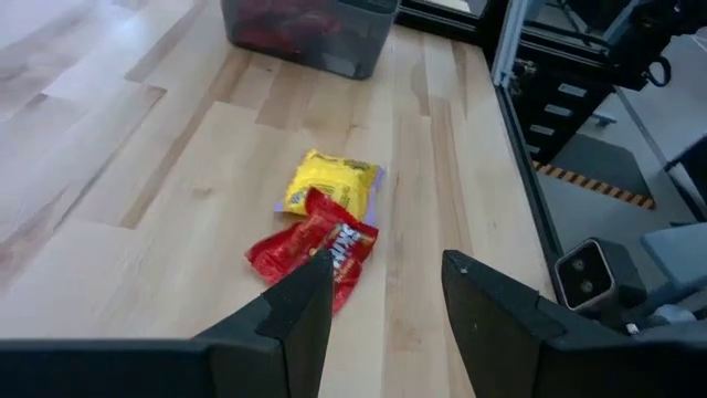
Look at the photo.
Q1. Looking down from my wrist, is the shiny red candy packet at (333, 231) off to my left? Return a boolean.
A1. True

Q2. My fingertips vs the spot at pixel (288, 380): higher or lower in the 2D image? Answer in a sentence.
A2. In the 2D image, the fingertips appear higher than the spot at pixel (288, 380).

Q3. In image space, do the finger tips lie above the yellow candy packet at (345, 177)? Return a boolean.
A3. False.

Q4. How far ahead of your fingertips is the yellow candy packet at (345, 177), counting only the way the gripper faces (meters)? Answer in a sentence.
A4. In the pointing direction, the distance still to close between the jaws and the yellow candy packet at (345, 177) is 0.182 m.

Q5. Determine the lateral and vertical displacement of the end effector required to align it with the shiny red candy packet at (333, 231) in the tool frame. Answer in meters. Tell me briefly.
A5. It's 0.027 m to the left and 0.050 m down.

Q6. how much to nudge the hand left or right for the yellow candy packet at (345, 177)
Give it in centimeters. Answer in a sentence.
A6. The lateral move that lines the hand up with the yellow candy packet at (345, 177) is 2.0 cm to the left.

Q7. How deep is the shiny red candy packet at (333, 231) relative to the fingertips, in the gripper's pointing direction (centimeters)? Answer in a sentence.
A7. Projected onto the approach axis, the distance from the fingertips to the shiny red candy packet at (333, 231) comes to 13.3 cm.

